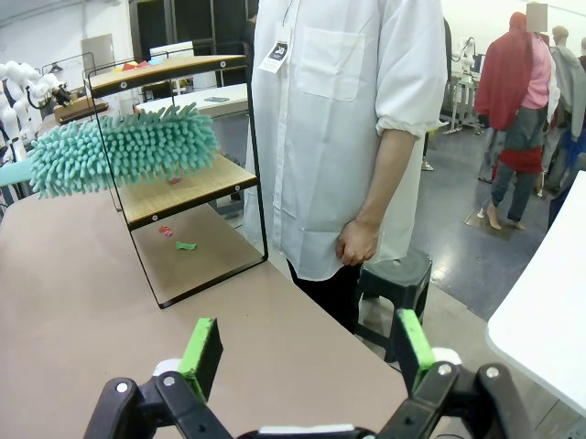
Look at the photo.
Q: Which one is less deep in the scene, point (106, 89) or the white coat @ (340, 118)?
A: point (106, 89)
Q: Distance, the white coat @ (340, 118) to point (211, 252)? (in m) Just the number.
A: 0.355
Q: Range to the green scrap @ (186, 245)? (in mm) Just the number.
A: 631
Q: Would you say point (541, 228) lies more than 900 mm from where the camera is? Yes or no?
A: yes
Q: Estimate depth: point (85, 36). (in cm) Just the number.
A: 454.7
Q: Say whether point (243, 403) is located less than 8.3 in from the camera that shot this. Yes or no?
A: no
